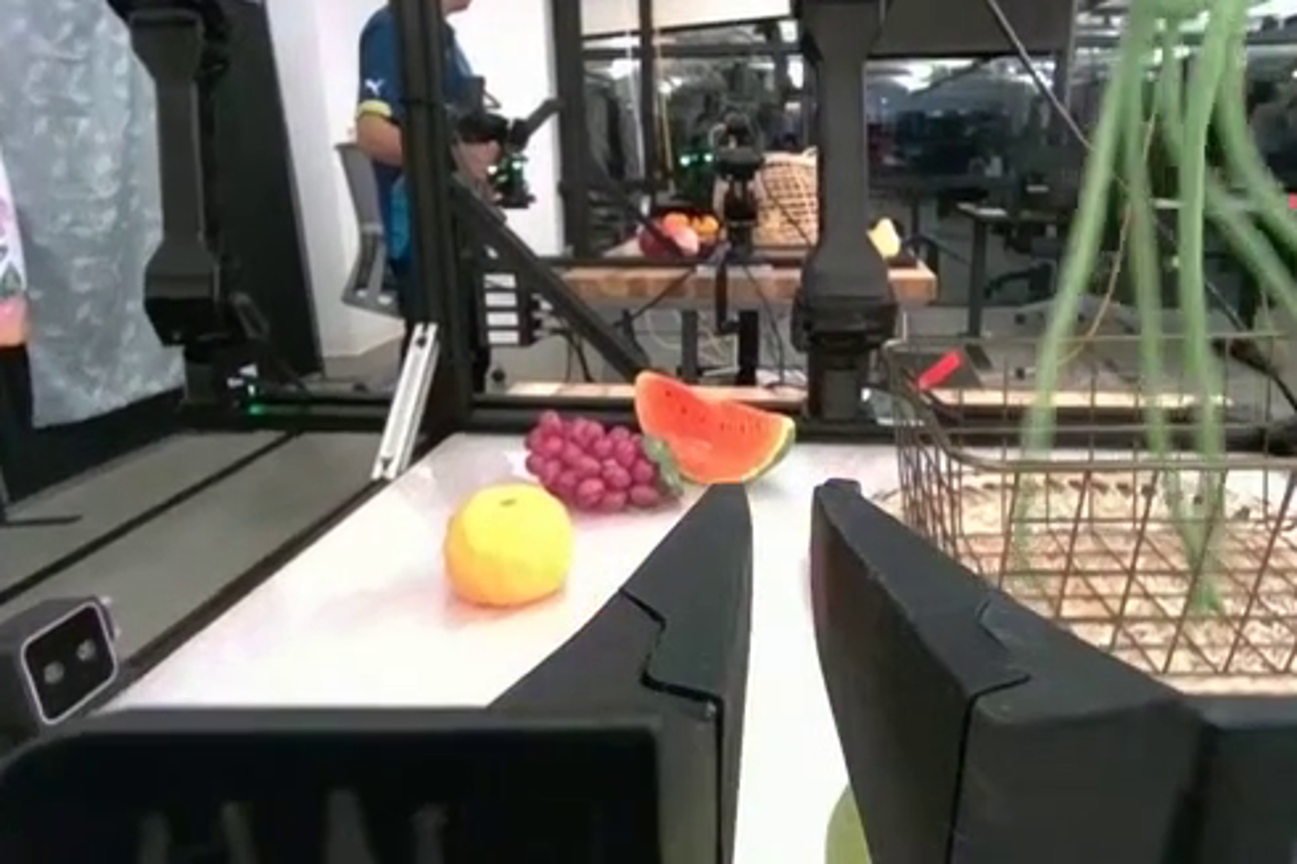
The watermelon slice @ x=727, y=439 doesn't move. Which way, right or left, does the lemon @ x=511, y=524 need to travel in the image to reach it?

Right

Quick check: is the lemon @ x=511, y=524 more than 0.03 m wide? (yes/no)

Yes

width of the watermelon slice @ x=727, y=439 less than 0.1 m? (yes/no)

Yes

